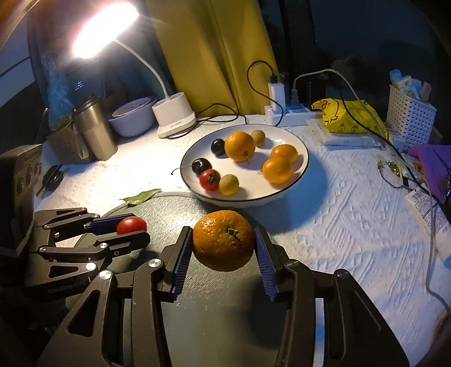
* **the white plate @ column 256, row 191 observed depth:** 20.9 cm.
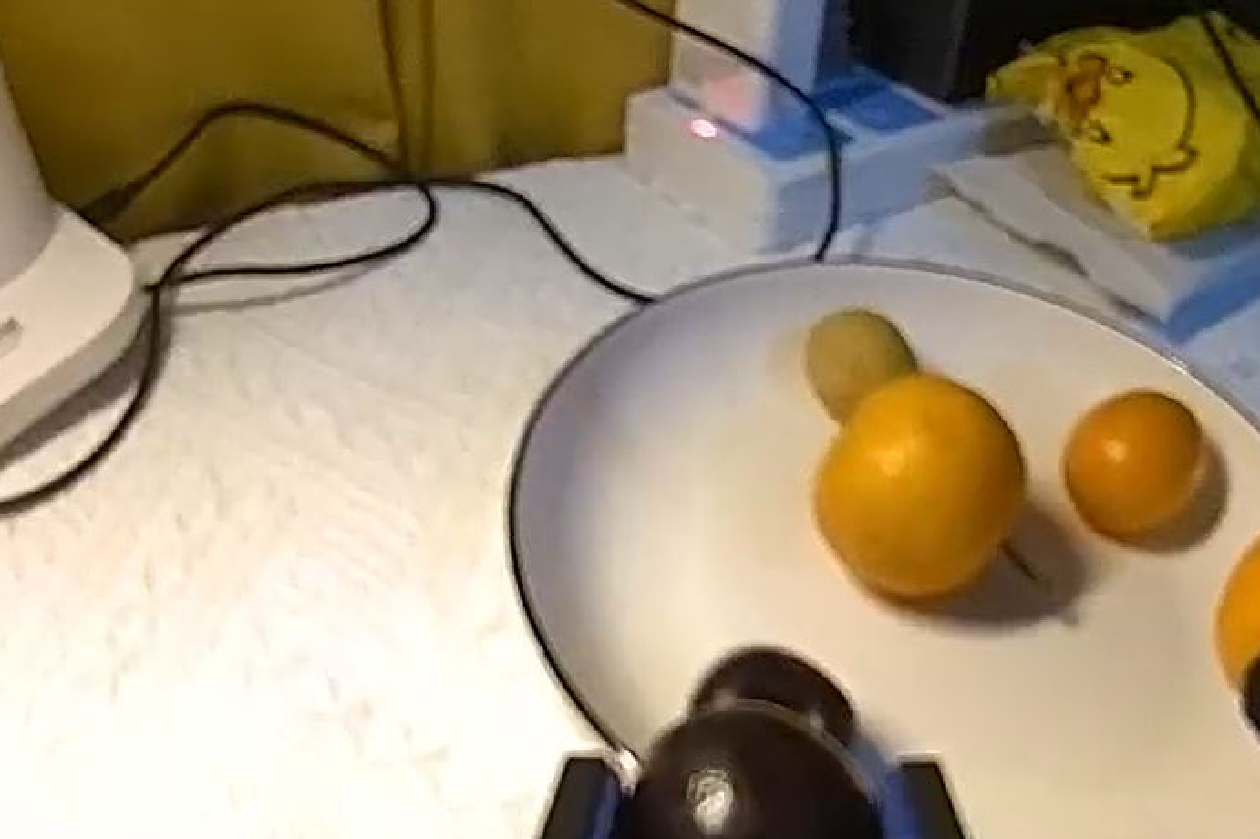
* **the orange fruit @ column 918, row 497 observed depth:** 20.4 cm.
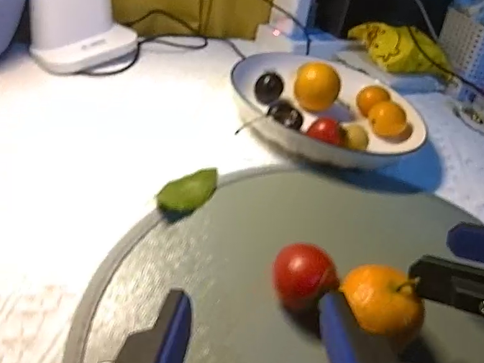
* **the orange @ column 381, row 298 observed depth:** 15.1 cm.
